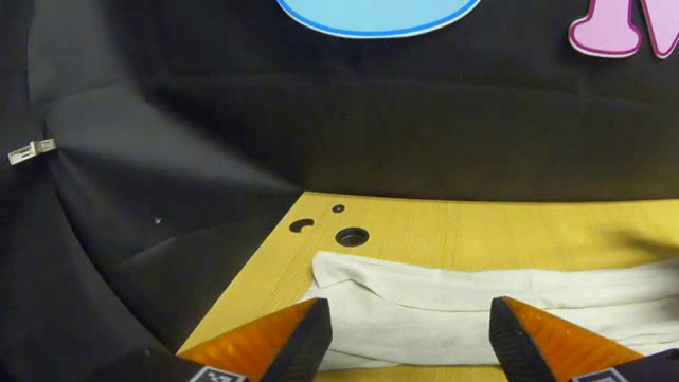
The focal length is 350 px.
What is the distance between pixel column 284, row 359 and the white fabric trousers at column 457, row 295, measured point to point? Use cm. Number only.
33.7
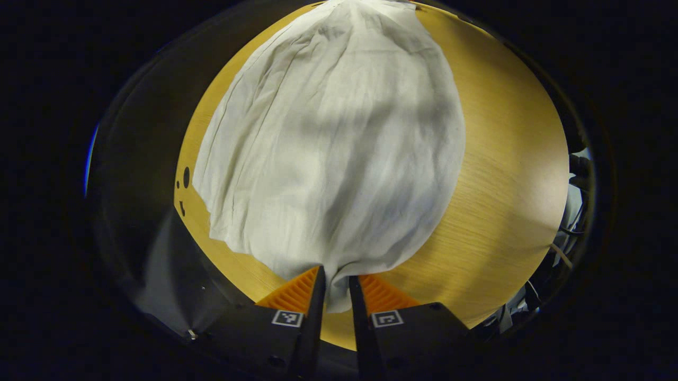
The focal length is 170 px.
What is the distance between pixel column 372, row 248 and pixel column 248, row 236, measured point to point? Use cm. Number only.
14.1
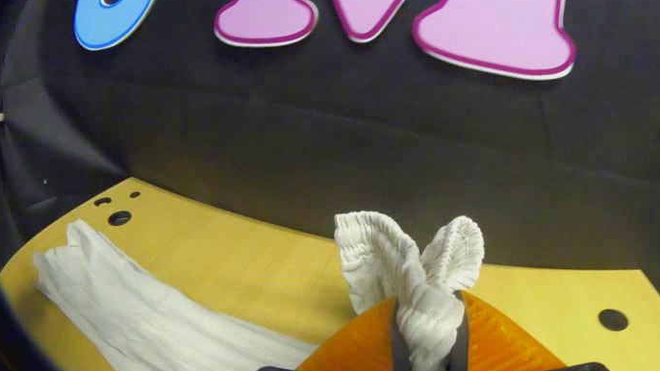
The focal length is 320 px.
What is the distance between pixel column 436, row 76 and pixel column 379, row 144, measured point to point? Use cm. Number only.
12.6
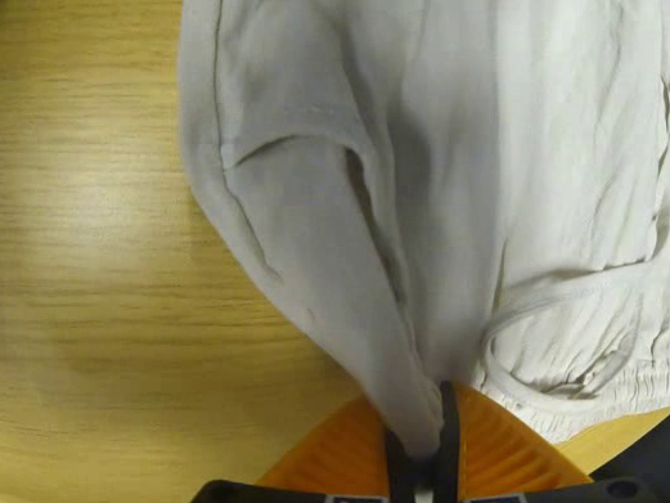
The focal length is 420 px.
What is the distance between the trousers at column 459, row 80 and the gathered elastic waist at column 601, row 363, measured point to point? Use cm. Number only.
17.9
